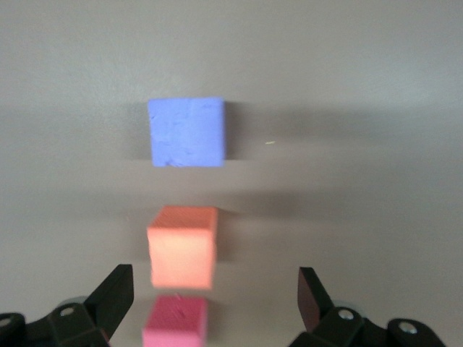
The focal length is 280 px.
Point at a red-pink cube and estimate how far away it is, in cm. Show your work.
Location: (177, 319)
Edge pixels: (147, 320), (206, 320)
Size in the image = 206 − 147 = 59 px
Actual size ≈ 6.7 cm
Distance = focal length × actual size / size in the image = 280 × 6.7 / 59 = 31.8 cm
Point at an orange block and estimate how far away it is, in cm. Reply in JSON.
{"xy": [182, 231], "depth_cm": 26.4}
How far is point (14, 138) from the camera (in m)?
0.299
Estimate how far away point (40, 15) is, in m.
0.269
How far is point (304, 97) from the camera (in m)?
0.287
